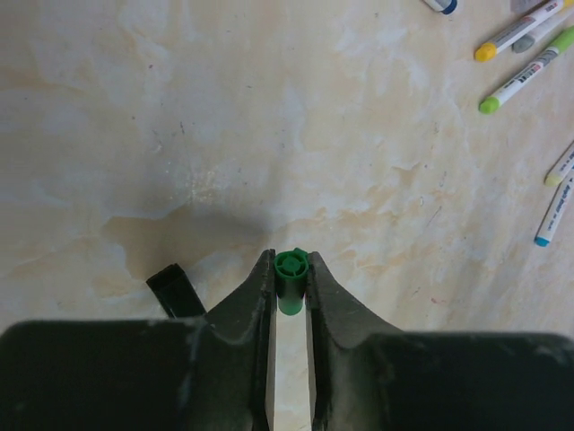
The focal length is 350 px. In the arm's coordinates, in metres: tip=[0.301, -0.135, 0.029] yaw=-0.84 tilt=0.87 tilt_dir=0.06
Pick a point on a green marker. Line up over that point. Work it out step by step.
Green marker: pixel (489, 107)
Spot straight below the gripper: (270, 249)
Gap right in the image ≈ 0.173 m
Gap up in the image ≈ 0.070 m
Image right, in the arm's axes = (cos(yaw), sin(yaw)) = (cos(-0.84), sin(-0.84)) = (0.667, -0.745)
Image up, in the arm's axes = (-sin(yaw), cos(yaw)) = (0.745, 0.667)
Move = gap right × image right + gap up × image up = 0.173 × (0.667, -0.745) + 0.070 × (0.745, 0.667) = (0.168, -0.082) m
New position = tip + move = (0.301, -0.135) + (0.168, -0.082) = (0.469, -0.217) m
Distance to move = √(0.168² + (-0.082)²) = 0.187 m
Already lined up (within 0.02 m)? 0.187 ≥ 0.02, so no
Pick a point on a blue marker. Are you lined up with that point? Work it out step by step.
Blue marker: pixel (544, 235)
Spot straight below the gripper: (270, 249)
Gap right in the image ≈ 0.346 m
Gap up in the image ≈ -0.055 m, after correcting for the viewing angle (in raw pixels, the point is above the landing spot)
Image right, in the arm's axes = (cos(yaw), sin(yaw)) = (cos(-0.84), sin(-0.84)) = (0.667, -0.745)
Image up, in the arm's axes = (-sin(yaw), cos(yaw)) = (0.745, 0.667)
Move = gap right × image right + gap up × image up = 0.346 × (0.667, -0.745) + (-0.055) × (0.745, 0.667) = (0.190, -0.294) m
New position = tip + move = (0.301, -0.135) + (0.190, -0.294) = (0.491, -0.429) m
Distance to move = √(0.190² + (-0.294)²) = 0.350 m
Lined up (within 0.02 m)? 0.350 ≥ 0.02, so no
